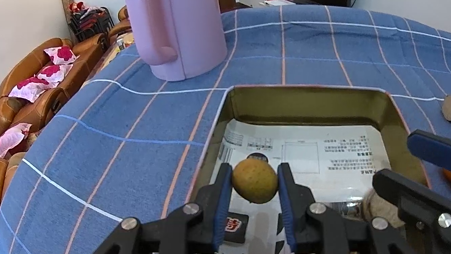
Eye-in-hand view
Give me the width of the small round yellow-brown fruit seen at (255, 182), please. Reply in plain English.

The breadth of the small round yellow-brown fruit seen at (255, 182) is about 1.0 inches.

The small round yellow-brown fruit seen at (255, 182) — depth? Reply in plain English.

The distance between the camera and the small round yellow-brown fruit seen at (255, 182) comes out to 4.0 inches.

What's the depth to the blue checked cloth? Reply in plain English.

Relative to the camera, the blue checked cloth sits at a depth of 7.4 inches.

